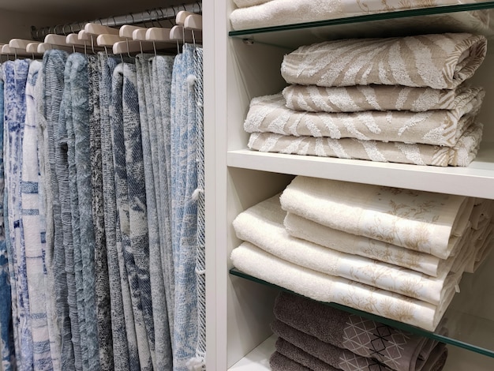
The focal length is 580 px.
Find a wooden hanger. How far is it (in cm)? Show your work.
Location: (99, 29)
Edges: (84, 28), (118, 31)
Span in pixels = √((118 − 84)² + (31 − 28)²) = 34 px
Real span ≈ 7.6 cm
Depth = focal length × real span ÷ span in pixels = 580 × 7.6 ÷ 34 = 129.6 cm
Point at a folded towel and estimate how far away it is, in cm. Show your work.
Location: (362, 121)
Edges: (246, 119), (469, 124)
Span in pixels = √((469 − 246)² + (124 − 119)²) = 223 px
Real span ≈ 36.8 cm
Depth = focal length × real span ÷ span in pixels = 580 × 36.8 ÷ 223 = 95.7 cm
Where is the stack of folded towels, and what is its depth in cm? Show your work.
Location: (376, 102)
Edges: (248, 114), (483, 90)
Span in pixels = √((483 − 248)² + (114 − 90)²) = 236 px
Real span ≈ 38.6 cm
Depth = focal length × real span ÷ span in pixels = 580 × 38.6 ÷ 236 = 94.9 cm
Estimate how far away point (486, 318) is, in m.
0.992
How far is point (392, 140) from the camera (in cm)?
94.5
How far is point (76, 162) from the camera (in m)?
1.336
